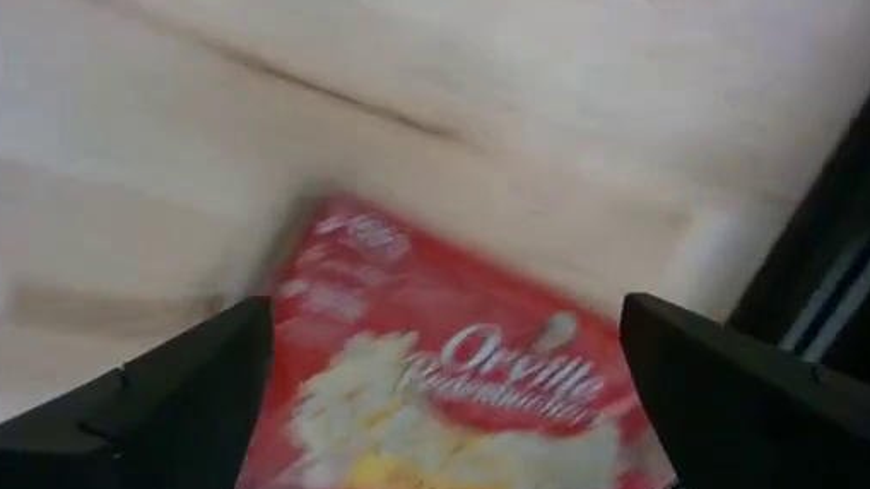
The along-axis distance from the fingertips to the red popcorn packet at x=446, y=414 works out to 5.8 centimeters.
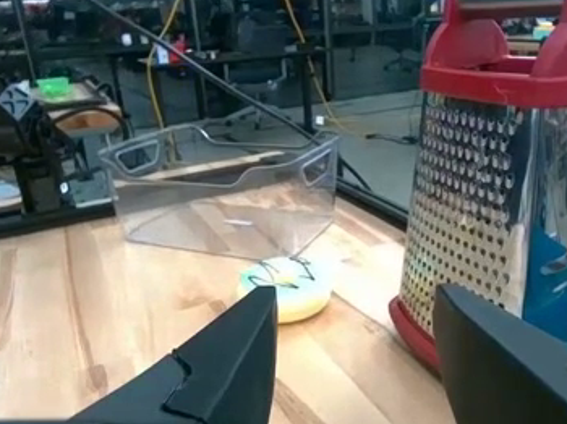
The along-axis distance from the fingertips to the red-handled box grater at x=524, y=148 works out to 17.6 centimeters.
